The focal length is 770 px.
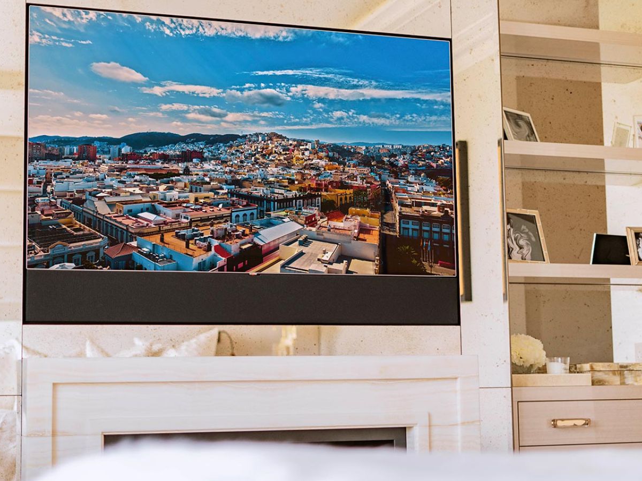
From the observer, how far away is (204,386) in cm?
267

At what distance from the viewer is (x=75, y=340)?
280 centimetres

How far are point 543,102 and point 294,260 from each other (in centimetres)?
143

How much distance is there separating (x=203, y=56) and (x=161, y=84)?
21 cm

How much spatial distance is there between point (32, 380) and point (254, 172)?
3.78 ft

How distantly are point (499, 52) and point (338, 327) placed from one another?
1.40 m

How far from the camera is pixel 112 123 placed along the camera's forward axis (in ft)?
9.52

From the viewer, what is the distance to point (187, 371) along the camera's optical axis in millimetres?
2652

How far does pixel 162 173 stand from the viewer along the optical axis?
9.67 ft

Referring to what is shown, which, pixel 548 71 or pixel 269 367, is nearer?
pixel 269 367

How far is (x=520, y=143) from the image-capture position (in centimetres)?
333

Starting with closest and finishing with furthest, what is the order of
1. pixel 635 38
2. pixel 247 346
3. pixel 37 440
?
pixel 37 440
pixel 247 346
pixel 635 38

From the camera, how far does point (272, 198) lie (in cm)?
309

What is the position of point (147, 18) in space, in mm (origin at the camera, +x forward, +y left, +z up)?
(2994, 681, 870)

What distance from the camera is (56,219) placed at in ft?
9.22

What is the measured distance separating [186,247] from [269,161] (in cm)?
48

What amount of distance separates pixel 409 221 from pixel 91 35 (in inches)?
57.6

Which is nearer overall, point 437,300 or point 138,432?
point 138,432

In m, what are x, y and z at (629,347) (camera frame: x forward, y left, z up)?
(3.49, -1.38, -0.48)

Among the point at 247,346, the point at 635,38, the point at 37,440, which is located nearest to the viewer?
the point at 37,440

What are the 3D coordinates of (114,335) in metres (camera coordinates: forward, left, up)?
(2.84, 0.77, -0.36)

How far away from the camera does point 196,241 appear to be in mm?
2970

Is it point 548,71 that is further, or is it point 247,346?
point 548,71
